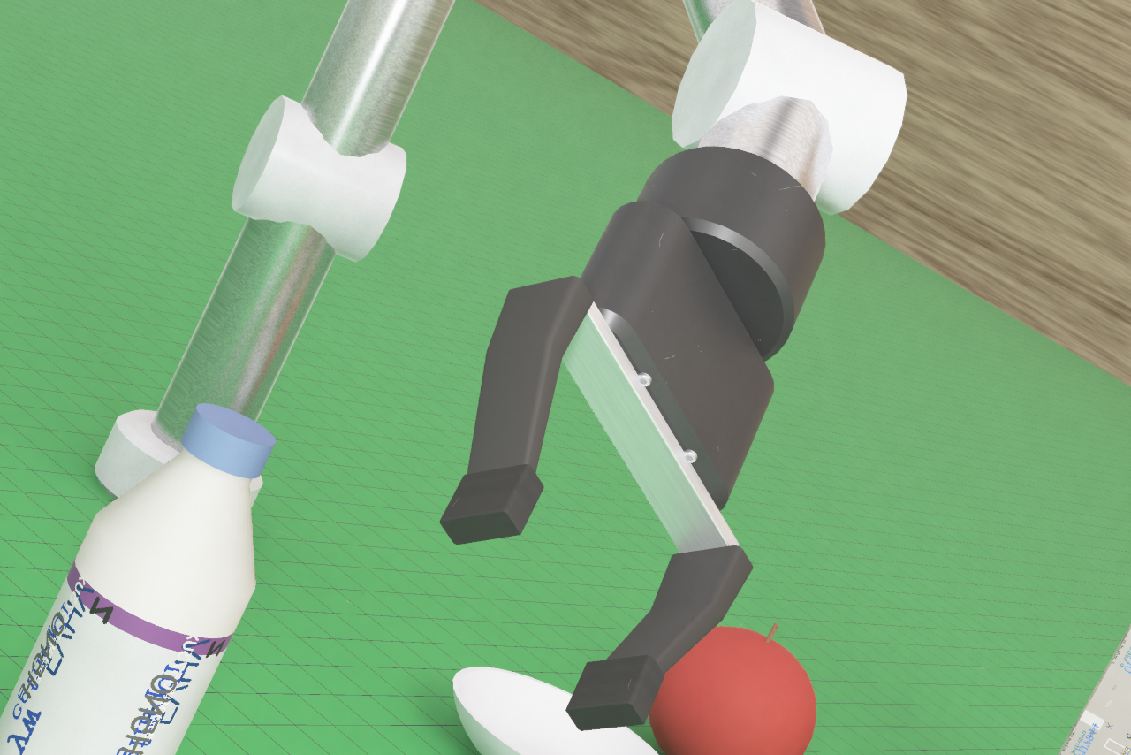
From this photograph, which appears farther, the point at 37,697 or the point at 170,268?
the point at 170,268

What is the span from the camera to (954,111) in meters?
4.01

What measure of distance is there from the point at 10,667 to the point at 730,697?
1.250ft

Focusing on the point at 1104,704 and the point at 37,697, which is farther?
the point at 1104,704

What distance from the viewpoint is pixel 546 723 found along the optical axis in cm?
128.9

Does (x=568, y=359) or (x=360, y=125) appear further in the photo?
(x=360, y=125)

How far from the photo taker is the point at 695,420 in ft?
2.93

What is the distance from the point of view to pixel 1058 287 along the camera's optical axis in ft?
12.73

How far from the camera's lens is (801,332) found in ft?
9.38

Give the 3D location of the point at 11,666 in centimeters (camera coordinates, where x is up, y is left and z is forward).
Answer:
(-11.6, 22.3, 108.8)

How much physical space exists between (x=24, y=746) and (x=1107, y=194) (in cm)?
309.8

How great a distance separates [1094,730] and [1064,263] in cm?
266.3

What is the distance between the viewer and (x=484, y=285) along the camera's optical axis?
2.29 m

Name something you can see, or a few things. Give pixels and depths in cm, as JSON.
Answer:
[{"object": "bottle", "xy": [147, 604], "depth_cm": 91.4}]

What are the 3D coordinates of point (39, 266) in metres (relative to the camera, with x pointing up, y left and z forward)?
(0.069, 0.327, 1.676)

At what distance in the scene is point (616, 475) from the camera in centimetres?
187.4

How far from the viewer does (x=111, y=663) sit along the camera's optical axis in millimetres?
918

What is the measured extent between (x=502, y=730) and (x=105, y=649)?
0.38 metres
